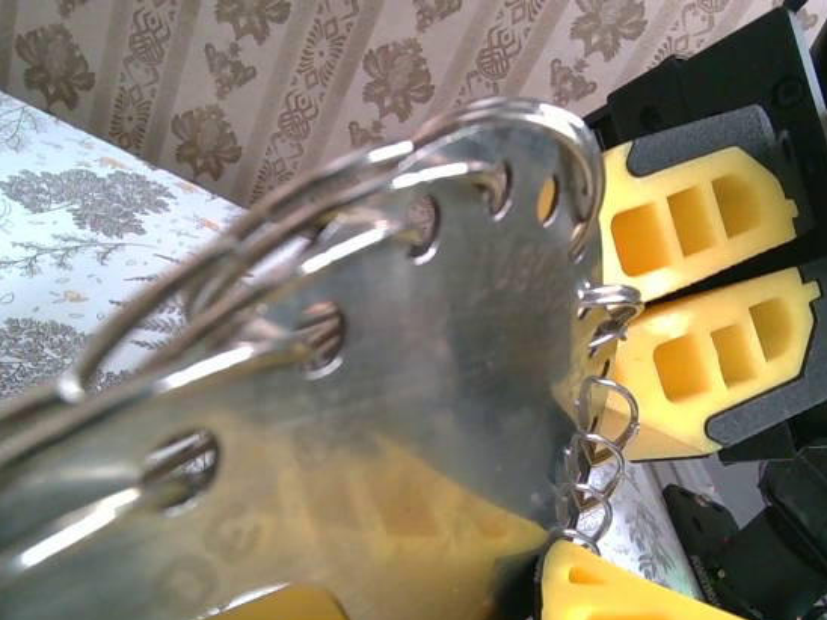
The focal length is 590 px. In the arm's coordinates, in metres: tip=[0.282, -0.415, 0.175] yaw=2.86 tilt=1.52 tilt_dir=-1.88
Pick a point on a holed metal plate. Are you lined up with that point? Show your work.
Holed metal plate: at (417, 423)
Where the gripper would land, going straight down: (463, 577)
Gap right in the image ≈ -0.022 m
Gap up in the image ≈ -0.011 m, after correcting for the viewing angle (in raw pixels, the point is above the landing spot)
Image right, in the arm's axes = (cos(yaw), sin(yaw)) = (cos(2.86), sin(2.86)) = (-0.961, 0.278)
Image up, in the arm's axes = (-sin(yaw), cos(yaw)) = (-0.278, -0.961)
Move = gap right · image right + gap up · image up = -0.022 · (-0.961, 0.278) + (-0.011) · (-0.278, -0.961) = (0.024, 0.004) m
Goal = tip + move = (0.282, -0.415) + (0.024, 0.004) = (0.306, -0.411) m
Distance to move = √(0.024² + 0.004²) = 0.024 m
Lined up (within 0.02 m)? 0.024 ≥ 0.02, so no
